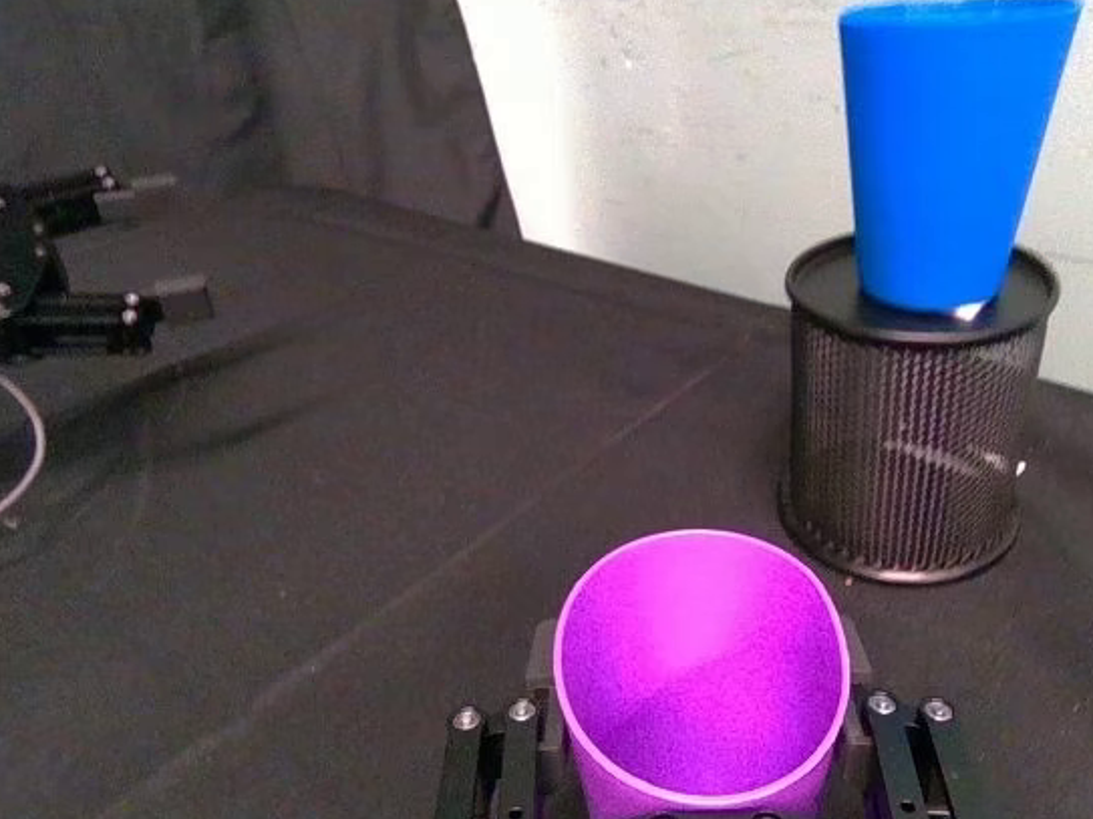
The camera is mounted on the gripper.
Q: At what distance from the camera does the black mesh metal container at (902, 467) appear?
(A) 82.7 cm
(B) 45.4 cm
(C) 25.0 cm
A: C
